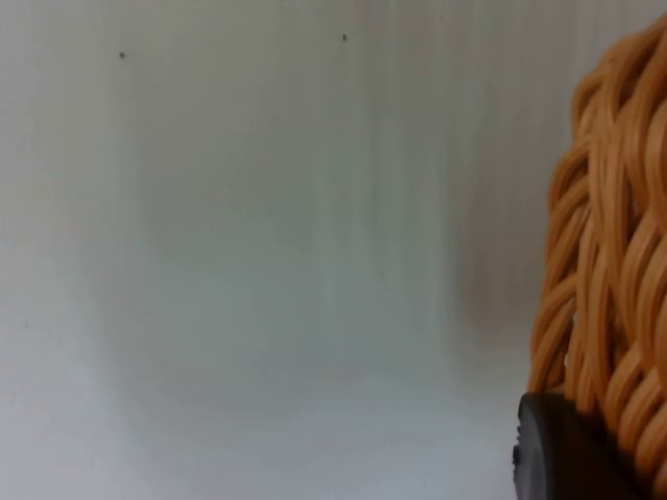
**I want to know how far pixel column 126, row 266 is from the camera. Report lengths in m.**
The camera is 0.159 m from pixel column 126, row 266.

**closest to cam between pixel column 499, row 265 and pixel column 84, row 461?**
That would be pixel column 84, row 461.

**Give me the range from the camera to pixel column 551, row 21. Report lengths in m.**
I'd say 0.196 m.

